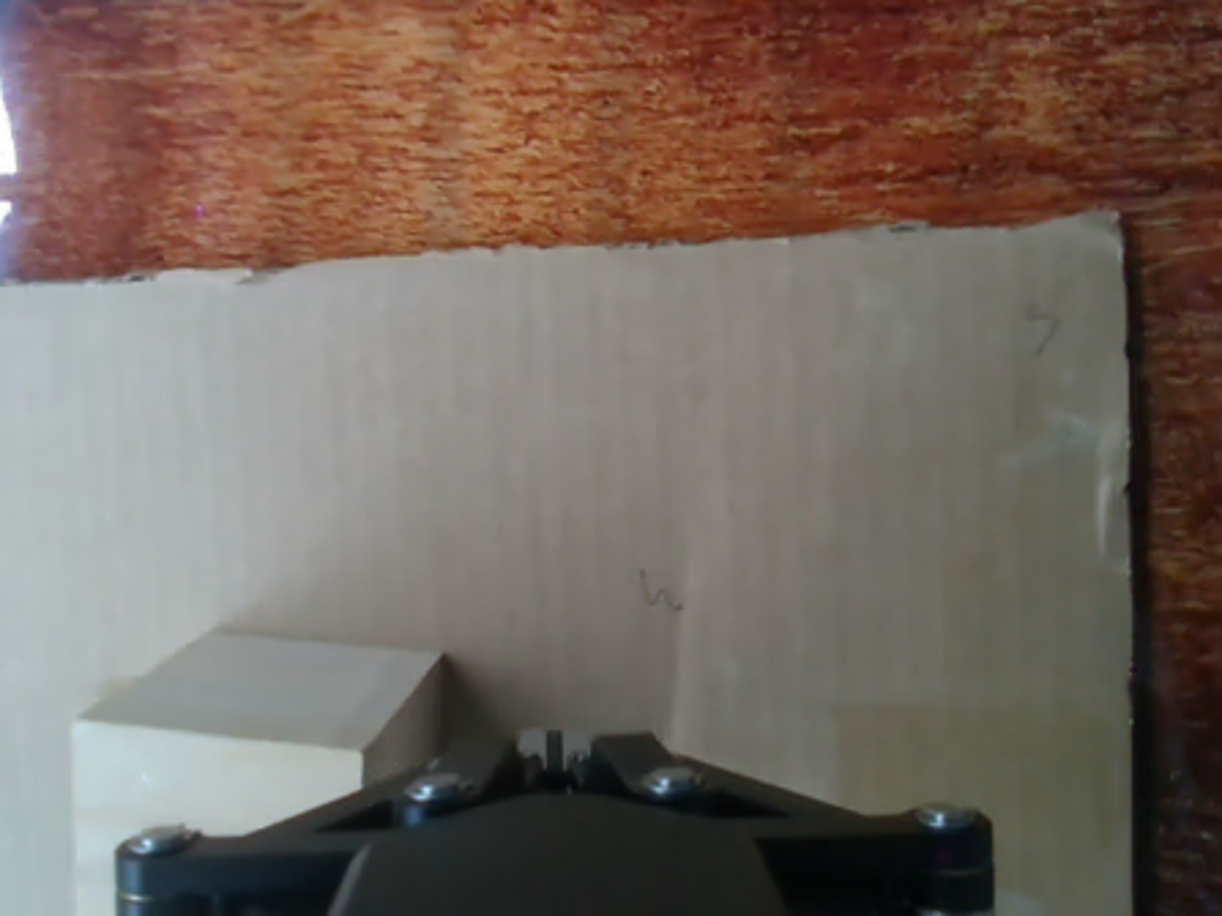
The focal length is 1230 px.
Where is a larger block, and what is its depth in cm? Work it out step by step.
Pixel: (269, 723)
Opposite edges: (73, 816), (413, 651)
Size in the image = √((413 − 73)² + (816 − 651)²) = 378 px
True size ≈ 7.9 cm
Depth = focal length × true size ÷ size in the image = 1230 × 7.9 ÷ 378 = 25.7 cm
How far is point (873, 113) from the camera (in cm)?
27.1
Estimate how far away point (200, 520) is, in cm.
29.9
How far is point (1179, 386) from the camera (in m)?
0.266
